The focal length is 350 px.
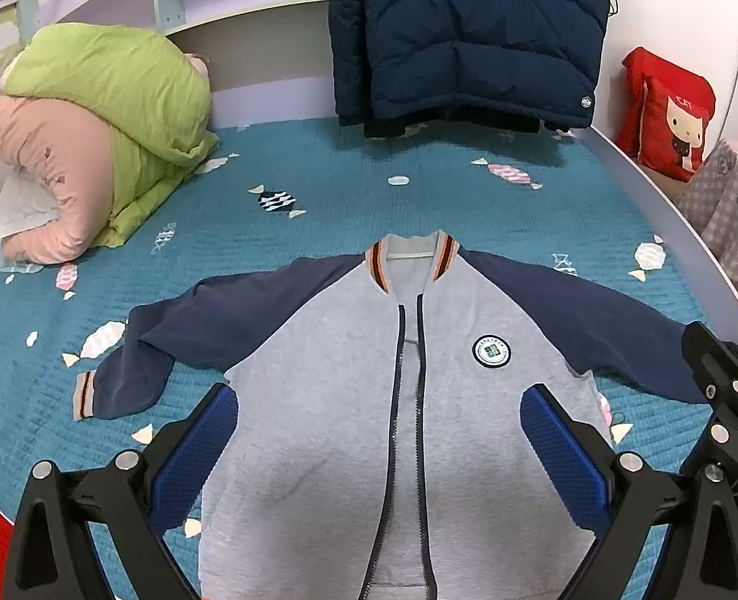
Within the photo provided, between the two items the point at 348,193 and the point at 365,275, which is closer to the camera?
the point at 365,275

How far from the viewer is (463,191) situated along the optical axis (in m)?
0.66

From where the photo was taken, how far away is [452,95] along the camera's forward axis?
2.083 feet

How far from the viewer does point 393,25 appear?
1.601 ft

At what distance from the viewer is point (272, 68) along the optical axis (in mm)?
837

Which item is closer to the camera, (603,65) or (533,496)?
(533,496)

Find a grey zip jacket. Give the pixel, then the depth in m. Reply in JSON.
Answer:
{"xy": [322, 411], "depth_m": 0.380}

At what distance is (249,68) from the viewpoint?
83.2 cm

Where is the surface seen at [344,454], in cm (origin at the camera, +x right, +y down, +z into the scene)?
(-2.7, 16.5, 34.6)

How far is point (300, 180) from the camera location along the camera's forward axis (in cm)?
72.2

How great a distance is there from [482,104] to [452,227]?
0.30 meters

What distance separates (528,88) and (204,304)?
71.5cm

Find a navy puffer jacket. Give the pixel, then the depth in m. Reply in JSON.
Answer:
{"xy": [471, 17], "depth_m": 0.489}

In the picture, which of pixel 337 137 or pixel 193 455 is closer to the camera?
pixel 193 455

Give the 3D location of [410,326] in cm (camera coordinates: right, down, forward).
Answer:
(5.3, 3.4, 45.2)

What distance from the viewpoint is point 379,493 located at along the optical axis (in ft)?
1.04

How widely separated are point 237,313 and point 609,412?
519 millimetres

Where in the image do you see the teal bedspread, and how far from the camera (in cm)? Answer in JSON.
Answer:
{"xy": [357, 194], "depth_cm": 67.0}

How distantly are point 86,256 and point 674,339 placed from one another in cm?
115.9

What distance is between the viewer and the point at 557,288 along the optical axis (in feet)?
1.54
